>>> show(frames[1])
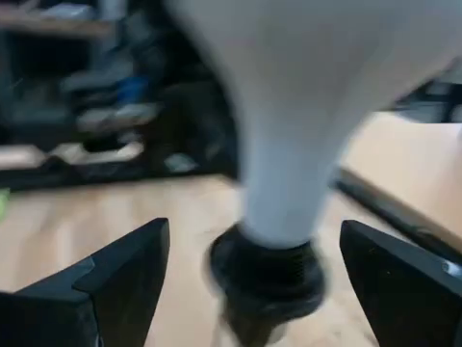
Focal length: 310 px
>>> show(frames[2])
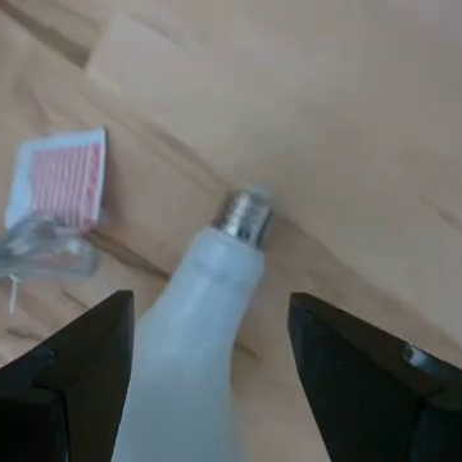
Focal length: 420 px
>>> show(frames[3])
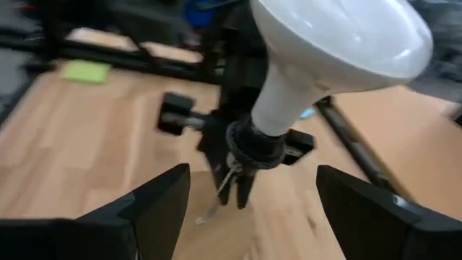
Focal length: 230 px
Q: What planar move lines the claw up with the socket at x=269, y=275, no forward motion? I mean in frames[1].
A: right by 0.5 cm, down by 1.6 cm
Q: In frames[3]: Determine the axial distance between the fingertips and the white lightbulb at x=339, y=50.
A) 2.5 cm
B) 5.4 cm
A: A
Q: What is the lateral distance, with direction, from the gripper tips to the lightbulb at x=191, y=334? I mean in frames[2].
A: left by 0.4 cm
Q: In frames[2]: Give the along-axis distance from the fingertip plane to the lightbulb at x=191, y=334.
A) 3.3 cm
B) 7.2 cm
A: A
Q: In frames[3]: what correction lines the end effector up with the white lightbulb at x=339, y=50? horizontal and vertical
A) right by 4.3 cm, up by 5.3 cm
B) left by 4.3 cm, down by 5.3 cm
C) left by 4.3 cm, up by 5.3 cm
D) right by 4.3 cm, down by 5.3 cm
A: A
